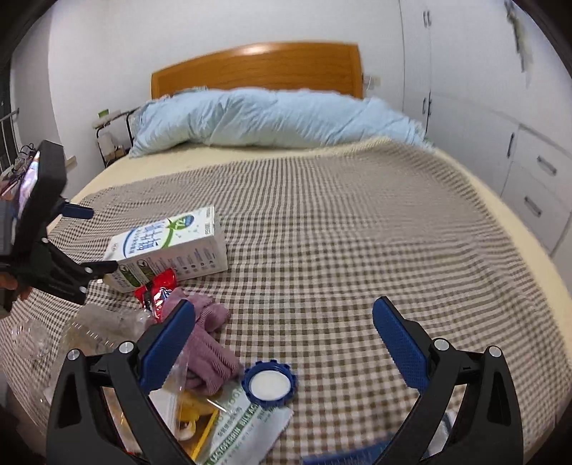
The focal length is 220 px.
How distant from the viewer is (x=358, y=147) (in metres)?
0.633

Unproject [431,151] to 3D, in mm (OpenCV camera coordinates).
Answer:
(451, -261, 530)

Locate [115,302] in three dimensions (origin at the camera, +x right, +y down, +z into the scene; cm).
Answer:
(-27.9, 10.8, 27.2)

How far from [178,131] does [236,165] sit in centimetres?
48.9

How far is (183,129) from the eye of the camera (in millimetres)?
848

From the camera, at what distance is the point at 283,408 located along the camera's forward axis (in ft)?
0.555

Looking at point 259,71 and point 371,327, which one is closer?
point 371,327

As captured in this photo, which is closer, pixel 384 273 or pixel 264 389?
pixel 264 389

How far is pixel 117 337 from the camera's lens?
0.587 ft

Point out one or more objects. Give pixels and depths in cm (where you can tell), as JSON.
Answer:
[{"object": "wooden headboard", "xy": [257, 68], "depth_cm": 136.1}, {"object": "clear bag", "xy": [179, 386]}, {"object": "light blue duvet", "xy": [272, 122], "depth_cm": 66.7}, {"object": "blue bottle cap", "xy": [270, 385], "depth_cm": 18.2}, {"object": "green-printed white wrapper", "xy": [247, 429]}]

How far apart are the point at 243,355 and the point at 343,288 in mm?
152

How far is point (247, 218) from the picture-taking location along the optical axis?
413 mm

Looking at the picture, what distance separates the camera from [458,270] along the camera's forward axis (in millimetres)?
268

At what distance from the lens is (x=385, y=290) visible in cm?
26.8

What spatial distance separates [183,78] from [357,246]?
1.946 metres

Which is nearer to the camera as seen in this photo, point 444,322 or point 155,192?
point 444,322

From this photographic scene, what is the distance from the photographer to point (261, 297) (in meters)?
0.279

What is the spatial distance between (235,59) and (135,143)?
1.040 metres
